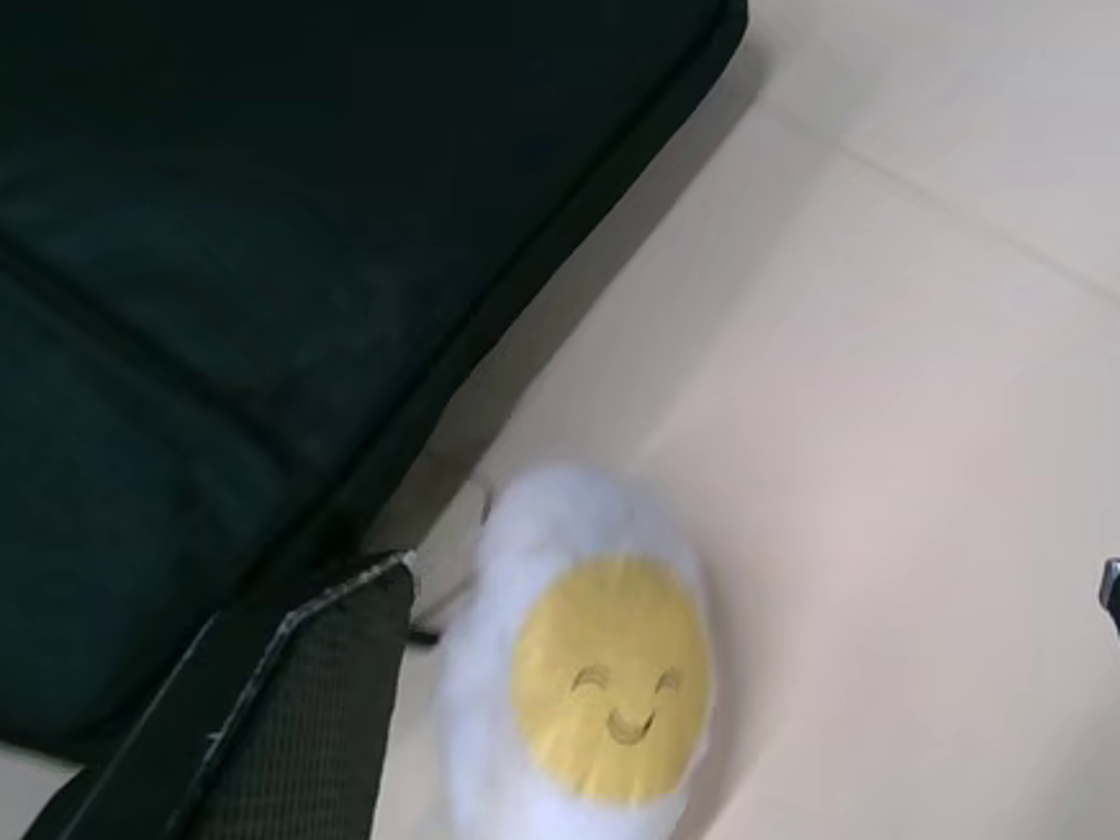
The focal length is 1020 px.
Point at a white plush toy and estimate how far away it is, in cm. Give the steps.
Position in the image: (576, 653)
Endpoints: (444, 751), (686, 781)
Size in pixels = sqrt((686 - 444)^2 + (781 - 751)^2) = 244 px
Real size: about 4.6 cm
Depth = focal length * real size / size in pixels = 1020 * 4.6 / 244 = 19.2 cm
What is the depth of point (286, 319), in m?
0.23
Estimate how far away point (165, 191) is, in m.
0.25
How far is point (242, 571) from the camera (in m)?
0.20
